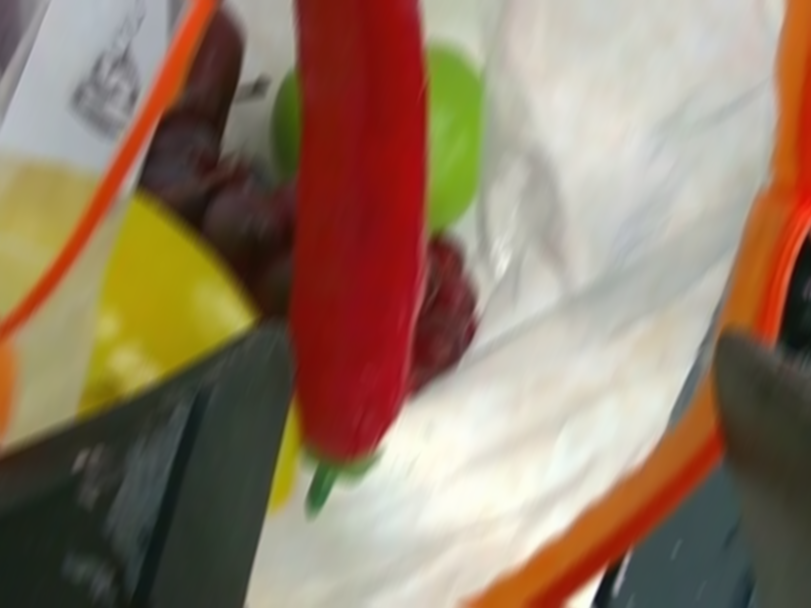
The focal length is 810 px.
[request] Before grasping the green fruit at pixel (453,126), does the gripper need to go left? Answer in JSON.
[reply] {"value": true}
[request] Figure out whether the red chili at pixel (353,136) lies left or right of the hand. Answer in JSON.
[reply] {"value": "left"}
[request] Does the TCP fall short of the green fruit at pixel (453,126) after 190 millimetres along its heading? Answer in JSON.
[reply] {"value": false}
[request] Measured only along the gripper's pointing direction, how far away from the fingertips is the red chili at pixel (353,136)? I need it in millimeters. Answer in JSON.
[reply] {"value_mm": 39}
